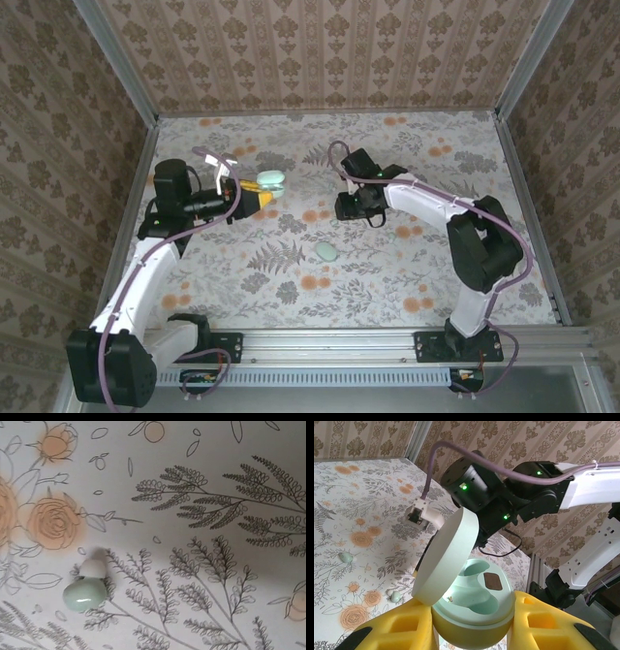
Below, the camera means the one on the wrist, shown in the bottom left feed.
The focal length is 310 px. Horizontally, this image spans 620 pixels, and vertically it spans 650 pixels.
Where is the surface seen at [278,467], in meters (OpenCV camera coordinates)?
(0.052, -0.028, 0.137)

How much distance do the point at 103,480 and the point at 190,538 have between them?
4.9 cm

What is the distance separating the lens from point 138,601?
14.9 cm

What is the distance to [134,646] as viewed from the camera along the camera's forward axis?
15.0cm

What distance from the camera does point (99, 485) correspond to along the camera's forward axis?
0.485 ft

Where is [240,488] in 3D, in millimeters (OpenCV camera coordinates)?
(37, -20, 140)

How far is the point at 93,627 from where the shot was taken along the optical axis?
153 mm

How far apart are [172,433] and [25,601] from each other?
11.2cm

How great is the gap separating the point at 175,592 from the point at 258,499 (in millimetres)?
55

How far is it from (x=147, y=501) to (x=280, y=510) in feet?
0.187

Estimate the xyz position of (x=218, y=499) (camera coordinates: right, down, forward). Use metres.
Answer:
(0.028, -0.015, 0.141)

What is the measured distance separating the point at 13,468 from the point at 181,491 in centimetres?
8.6

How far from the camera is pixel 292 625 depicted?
0.140 m

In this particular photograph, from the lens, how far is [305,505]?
0.448 ft

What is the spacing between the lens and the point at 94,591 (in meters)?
0.146

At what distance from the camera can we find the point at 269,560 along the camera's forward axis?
14.0cm

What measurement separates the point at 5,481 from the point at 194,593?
0.111 meters

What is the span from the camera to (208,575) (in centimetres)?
14.4
